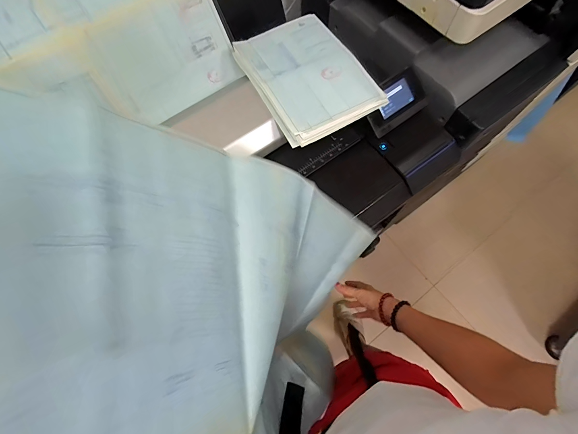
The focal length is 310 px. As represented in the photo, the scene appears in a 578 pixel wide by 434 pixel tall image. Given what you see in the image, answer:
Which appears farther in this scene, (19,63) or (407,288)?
(407,288)

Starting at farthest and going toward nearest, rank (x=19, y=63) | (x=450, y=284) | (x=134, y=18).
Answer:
(x=450, y=284)
(x=134, y=18)
(x=19, y=63)

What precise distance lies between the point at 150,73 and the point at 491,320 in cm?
159.9

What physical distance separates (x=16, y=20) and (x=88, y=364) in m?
0.740

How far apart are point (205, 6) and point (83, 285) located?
71.6 cm

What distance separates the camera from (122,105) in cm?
69.0

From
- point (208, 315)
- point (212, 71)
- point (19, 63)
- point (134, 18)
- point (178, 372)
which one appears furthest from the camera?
point (212, 71)

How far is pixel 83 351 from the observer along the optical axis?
0.182 m

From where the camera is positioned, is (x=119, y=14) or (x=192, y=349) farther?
(x=119, y=14)

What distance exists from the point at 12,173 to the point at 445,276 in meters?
1.556

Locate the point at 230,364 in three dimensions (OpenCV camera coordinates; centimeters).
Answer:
(-5.4, 13.7, 29.0)

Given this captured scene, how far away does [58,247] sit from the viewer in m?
0.196

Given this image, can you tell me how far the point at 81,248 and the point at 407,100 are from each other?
71.1cm

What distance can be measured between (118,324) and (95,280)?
3.2 centimetres

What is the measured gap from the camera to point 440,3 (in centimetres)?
70.0

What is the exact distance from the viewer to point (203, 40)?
28.30 inches

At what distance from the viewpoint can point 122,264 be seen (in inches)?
8.67

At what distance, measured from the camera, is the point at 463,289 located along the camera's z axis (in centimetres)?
141.0

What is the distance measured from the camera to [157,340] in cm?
22.4

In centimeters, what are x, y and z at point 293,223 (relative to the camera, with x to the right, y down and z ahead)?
(0.7, 1.0, 44.8)

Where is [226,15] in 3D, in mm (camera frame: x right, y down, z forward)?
(-167, -538, 823)

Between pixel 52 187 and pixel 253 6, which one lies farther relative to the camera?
pixel 253 6

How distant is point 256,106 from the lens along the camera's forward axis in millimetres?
665
